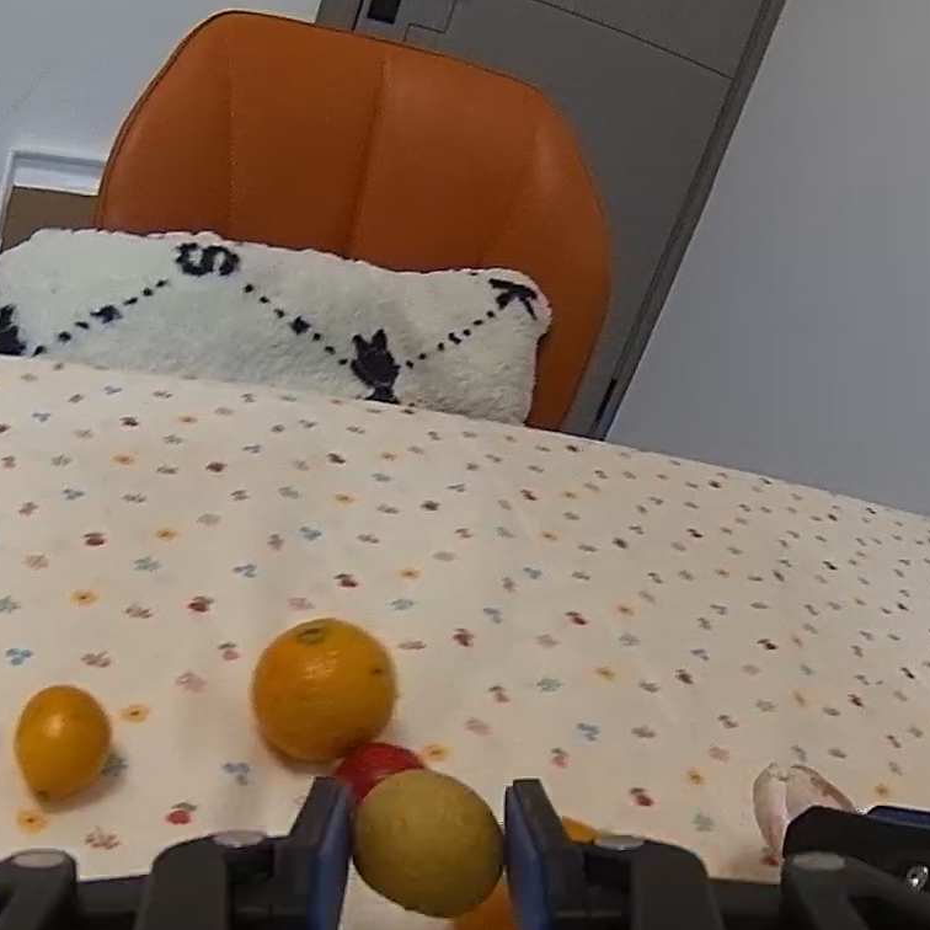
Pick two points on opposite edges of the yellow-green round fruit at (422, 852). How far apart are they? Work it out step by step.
Physical size: about 2.2 cm
Endpoints: (392, 902), (464, 784)
Size in pixels = sqrt((464 - 392)^2 + (902 - 784)^2) = 138 px
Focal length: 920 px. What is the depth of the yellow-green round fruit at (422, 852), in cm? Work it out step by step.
Distance from the camera = focal length * physical size / size in pixels = 920 * 2.2 / 138 = 14.7 cm
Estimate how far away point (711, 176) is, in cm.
178.0
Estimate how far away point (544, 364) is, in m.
0.84
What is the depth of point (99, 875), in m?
0.20
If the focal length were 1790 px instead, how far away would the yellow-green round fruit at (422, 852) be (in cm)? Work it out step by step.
Distance from the camera = focal length * physical size / size in pixels = 1790 * 2.2 / 138 = 28.5 cm
